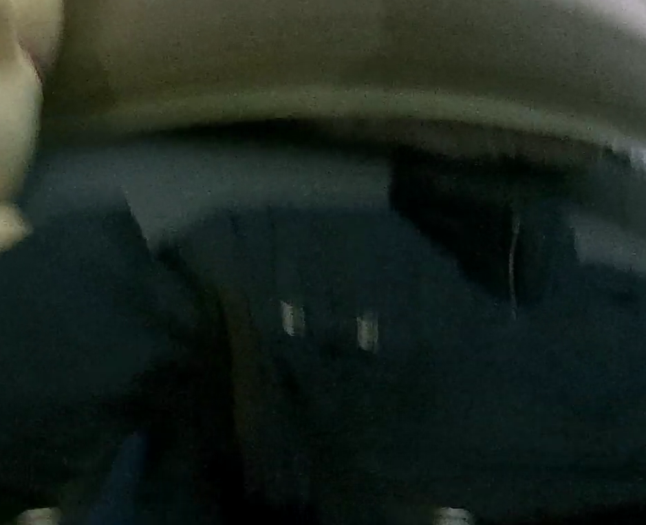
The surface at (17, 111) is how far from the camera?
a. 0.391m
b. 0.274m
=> b
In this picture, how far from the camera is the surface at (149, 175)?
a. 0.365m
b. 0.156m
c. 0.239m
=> a
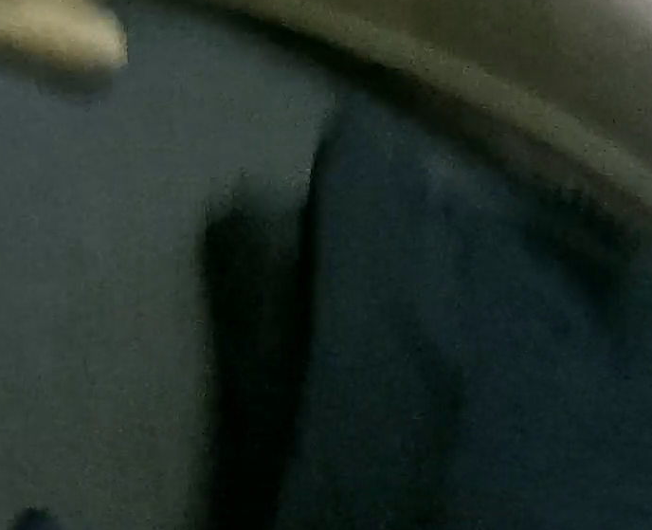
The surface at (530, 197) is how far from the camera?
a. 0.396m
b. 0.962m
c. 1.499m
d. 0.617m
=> d
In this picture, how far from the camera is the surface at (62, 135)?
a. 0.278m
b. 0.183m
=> a
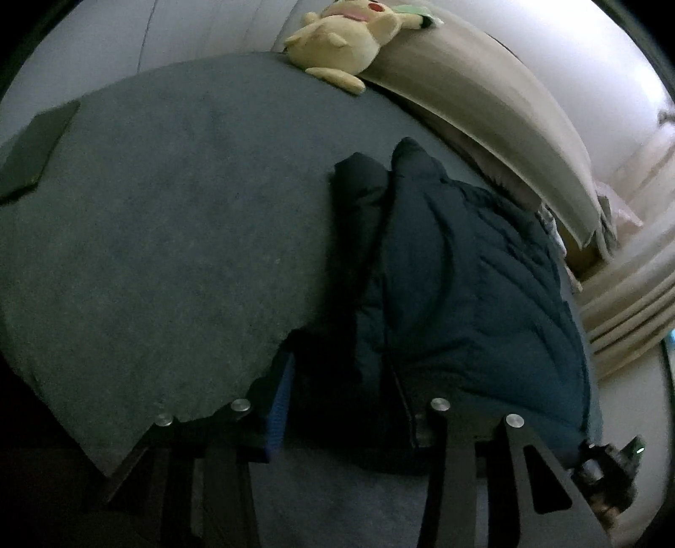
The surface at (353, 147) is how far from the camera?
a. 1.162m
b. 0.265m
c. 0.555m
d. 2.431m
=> b
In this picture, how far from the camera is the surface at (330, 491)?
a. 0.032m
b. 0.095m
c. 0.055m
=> b
